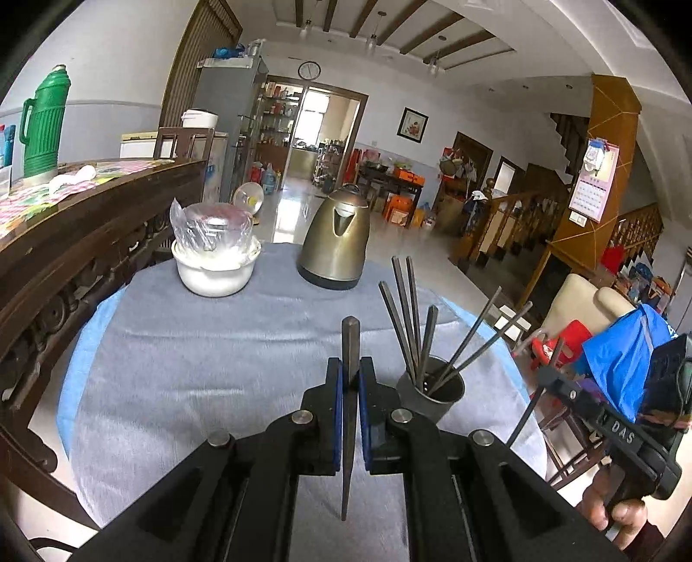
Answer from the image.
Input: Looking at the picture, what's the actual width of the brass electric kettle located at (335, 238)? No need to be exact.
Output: Approximately 14 centimeters.
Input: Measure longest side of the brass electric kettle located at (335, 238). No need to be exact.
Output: Best guess, 23 centimeters.
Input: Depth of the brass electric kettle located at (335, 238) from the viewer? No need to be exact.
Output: The camera is 55 centimeters from the brass electric kettle located at (335, 238).
